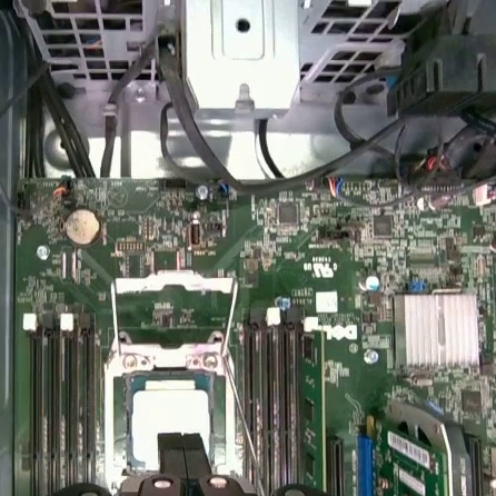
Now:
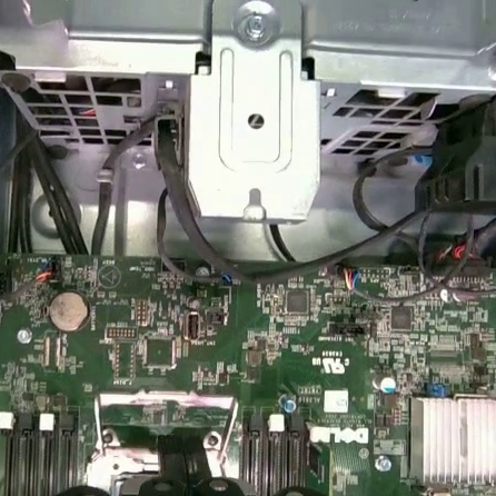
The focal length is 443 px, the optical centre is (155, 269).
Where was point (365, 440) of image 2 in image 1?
[354, 336]
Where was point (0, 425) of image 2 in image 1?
[25, 326]
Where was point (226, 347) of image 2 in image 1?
[225, 256]
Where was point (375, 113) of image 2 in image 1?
[349, 29]
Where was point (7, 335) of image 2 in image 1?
[27, 252]
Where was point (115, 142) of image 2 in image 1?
[118, 77]
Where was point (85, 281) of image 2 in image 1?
[96, 201]
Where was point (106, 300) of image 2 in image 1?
[115, 218]
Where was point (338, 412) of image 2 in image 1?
[329, 311]
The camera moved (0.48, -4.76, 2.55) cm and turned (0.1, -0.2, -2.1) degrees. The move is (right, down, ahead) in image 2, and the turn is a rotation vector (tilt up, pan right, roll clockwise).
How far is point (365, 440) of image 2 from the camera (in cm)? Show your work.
In image 1: (354, 336)
Lens distortion: small
Corrected for the turn = (354, 336) rotated by (-0.1, 0.2, 2.1) degrees = (353, 344)
Shift in y = 344 - 440 = -96 px
Pixels from centre = 344 - 269 = 75 px
Depth = (focal length * move down - pixels from centre * move ahead) / shift = (443 * (-4.76) - 75 * 2.55) / (-96) = (-2108.68 - 191.25) / (-96) = -2299.93 / (-96) = 24.0 cm
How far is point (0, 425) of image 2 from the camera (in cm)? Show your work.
In image 1: (25, 326)
Lens distortion: small
Corrected for the turn = (25, 326) rotated by (-0.1, 0.2, 2.1) degrees = (25, 322)
Shift in y = 322 - 425 = -103 px
Pixels from centre = 322 - 269 = 53 px
Depth = (focal length * move down - pixels from centre * move ahead) / shift = (443 * (-4.76) - 53 * 2.55) / (-103) = (-2108.68 - 135.15) / (-103) = -2243.83 / (-103) = 21.8 cm
